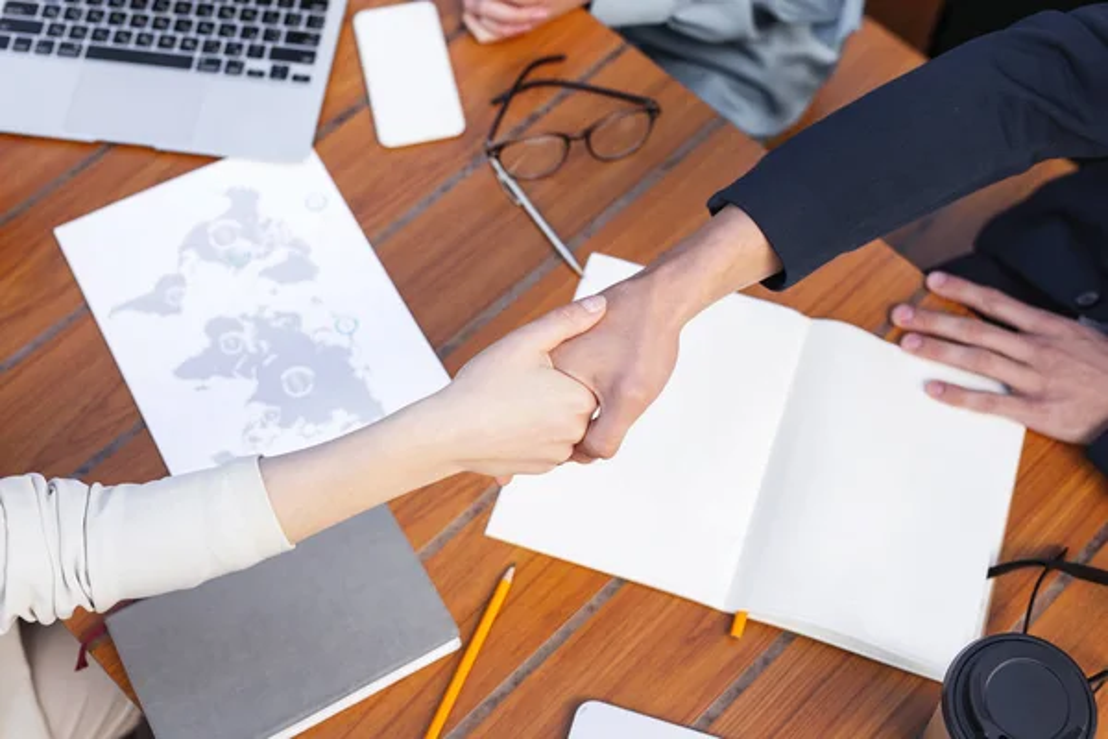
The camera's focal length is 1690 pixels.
Input: depth of the white paper with map
(in m) Number only.
Output: 1.22
Input: From this vantage point, how far off is the eyeglasses near (560,145) (m)? Number only.
Output: 1.28
Input: Measure the eyeglasses near (560,145) to the open notebook near (794,488), straight line. (in m) Number only.
Output: 0.32
Input: Tell me the distance between the camera and the open notebook near (794,488). (in m) Number only.
Output: 1.17
Input: Range to the blank notebook page near (879,507) (m)? Number only.
Output: 1.16
Input: For this image, determine the depth of pixel (444,74). (in m) Number only.
Output: 1.31
Input: What's the depth of pixel (89,124) in this frame (m)? Number only.
Output: 1.28
Input: Report the depth value at pixel (266,592). (in m) Number only.
Output: 1.13
